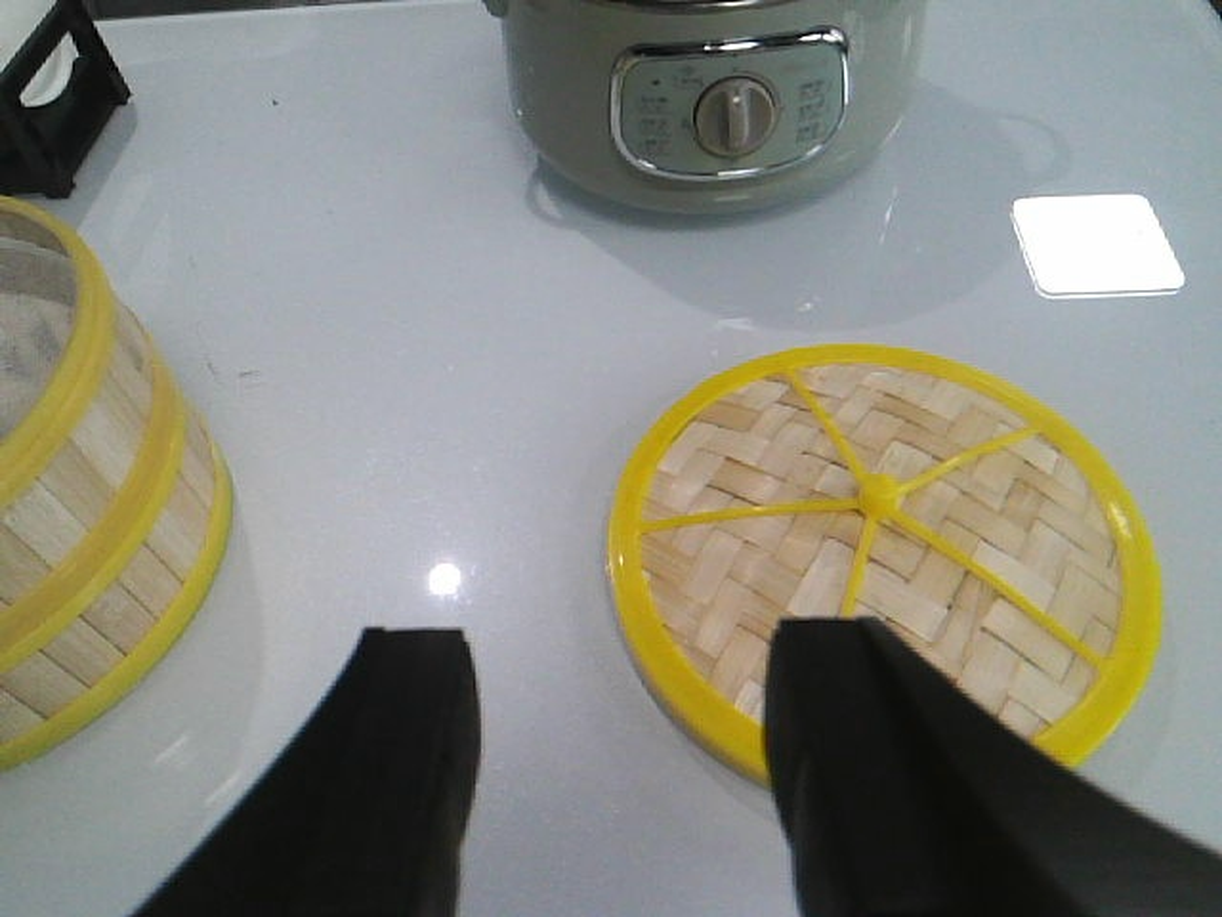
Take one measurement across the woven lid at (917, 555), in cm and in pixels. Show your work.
Real size ≈ 22.1 cm
Endpoints: (612, 572), (1148, 543)
Size in the image = sqrt((1148 - 612)^2 + (572 - 543)^2) = 537 px
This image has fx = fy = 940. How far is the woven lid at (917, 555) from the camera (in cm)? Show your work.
Depth = focal length * real size / size in the image = 940 * 22.1 / 537 = 38.7 cm
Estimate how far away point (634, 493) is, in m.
0.421
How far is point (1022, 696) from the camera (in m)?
0.347
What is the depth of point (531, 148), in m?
0.626
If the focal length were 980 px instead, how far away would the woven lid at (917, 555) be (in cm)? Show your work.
Depth = focal length * real size / size in the image = 980 * 22.1 / 537 = 40.3 cm
